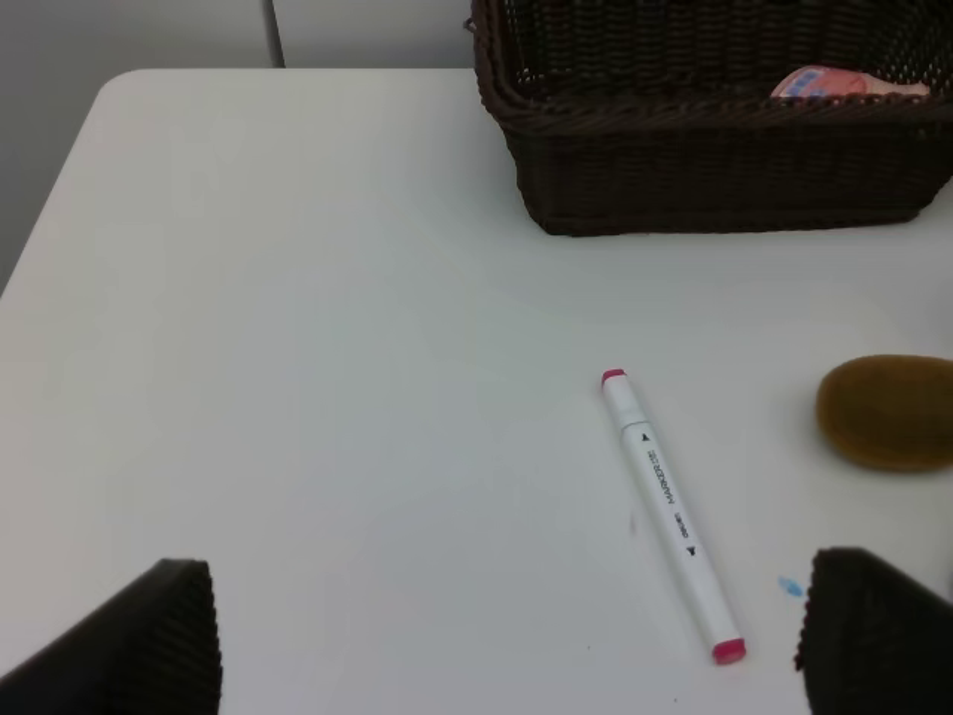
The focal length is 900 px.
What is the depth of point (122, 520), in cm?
42.0
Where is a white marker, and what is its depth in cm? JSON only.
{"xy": [670, 511], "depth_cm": 40.6}
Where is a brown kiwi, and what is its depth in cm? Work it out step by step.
Location: (889, 413)
Endpoints: (883, 355), (883, 469)
Apparent size = 469 - 355 = 114 px
Physical size: about 5.7 cm
Depth = focal length * physical size / apparent size = 900 * 5.7 / 114 = 45.0 cm
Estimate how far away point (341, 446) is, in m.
0.448
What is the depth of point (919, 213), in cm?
56.2
